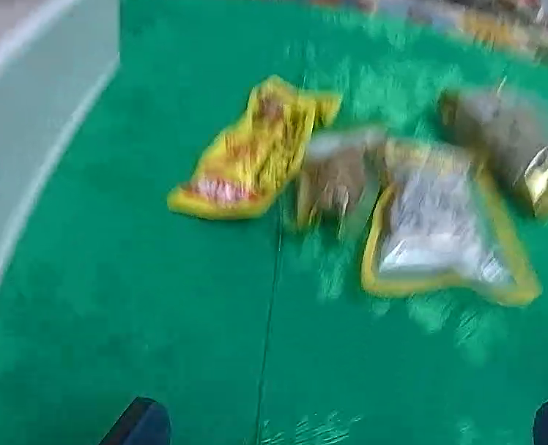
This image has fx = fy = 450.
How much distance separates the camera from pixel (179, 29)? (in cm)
45 centimeters

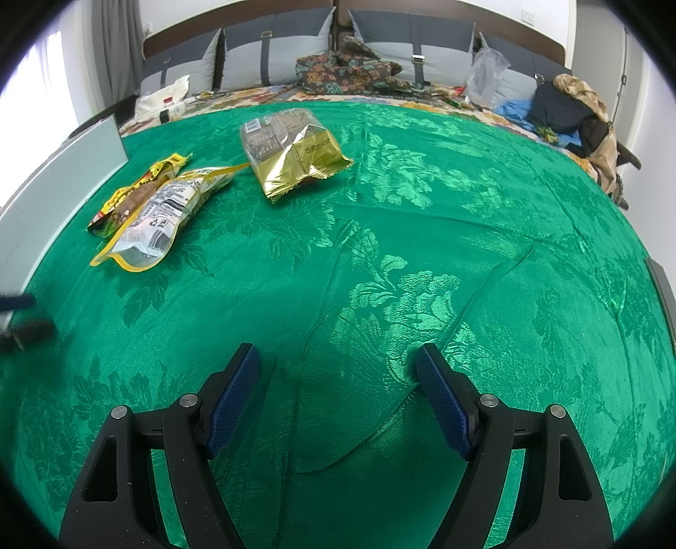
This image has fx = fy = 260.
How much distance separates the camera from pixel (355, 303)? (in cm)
14 centimeters

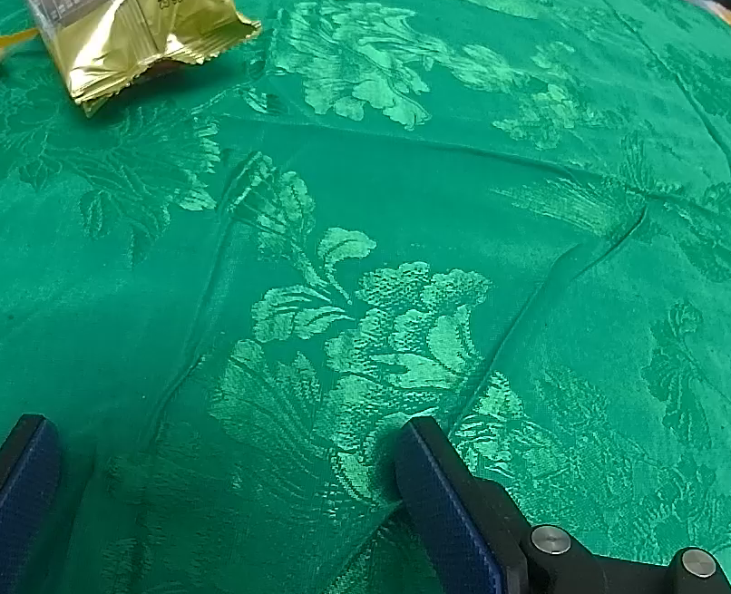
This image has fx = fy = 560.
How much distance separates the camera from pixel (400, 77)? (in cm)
22 centimeters

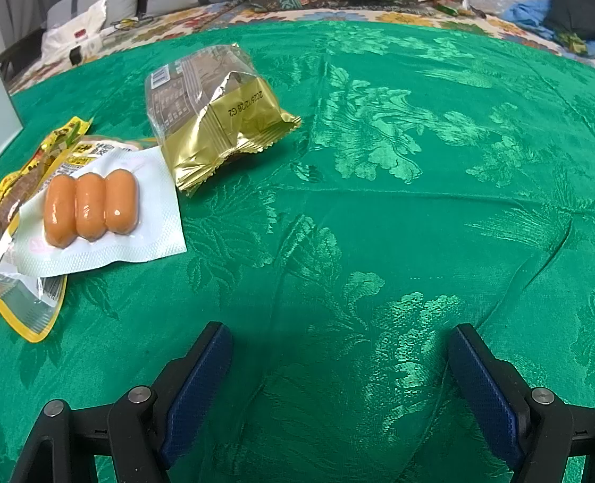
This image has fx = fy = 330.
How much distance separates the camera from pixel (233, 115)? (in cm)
16 centimeters

